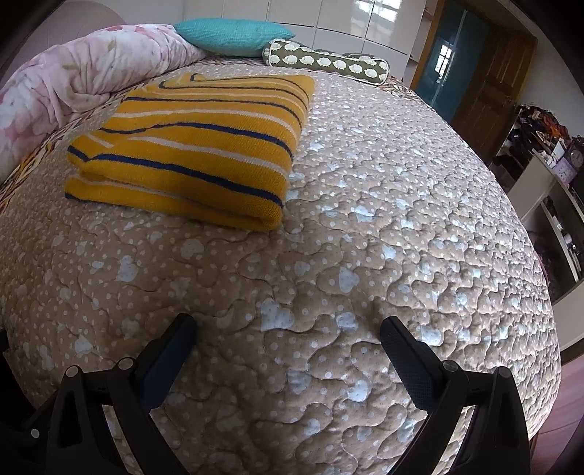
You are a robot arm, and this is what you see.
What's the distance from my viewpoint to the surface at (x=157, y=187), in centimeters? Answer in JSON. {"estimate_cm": 13.2}
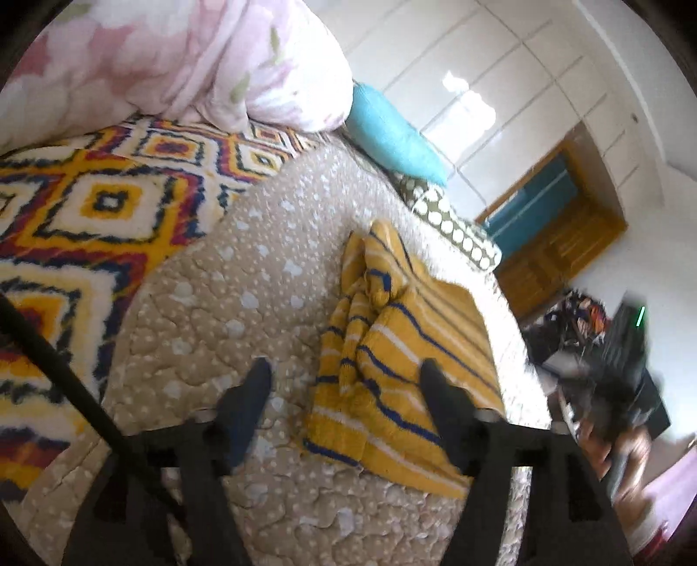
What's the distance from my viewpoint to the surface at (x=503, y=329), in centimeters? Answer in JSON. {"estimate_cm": 65.0}
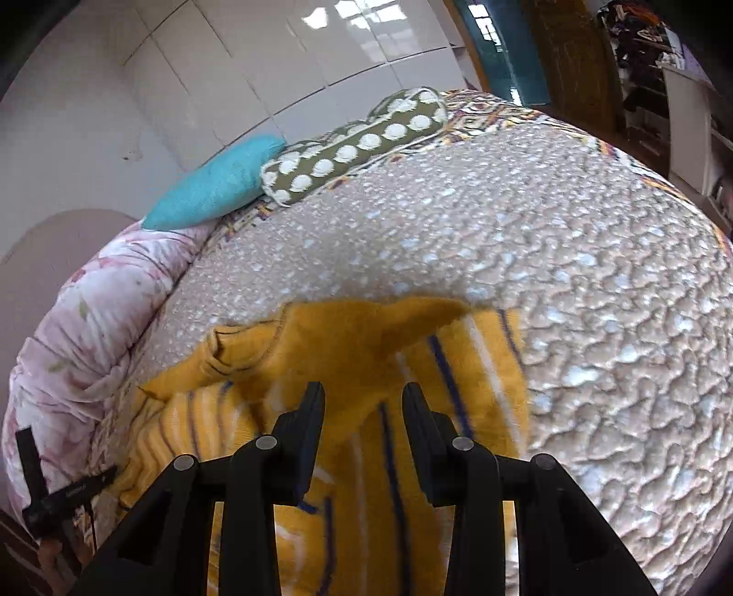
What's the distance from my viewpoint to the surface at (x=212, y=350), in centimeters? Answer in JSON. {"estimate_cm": 29.2}
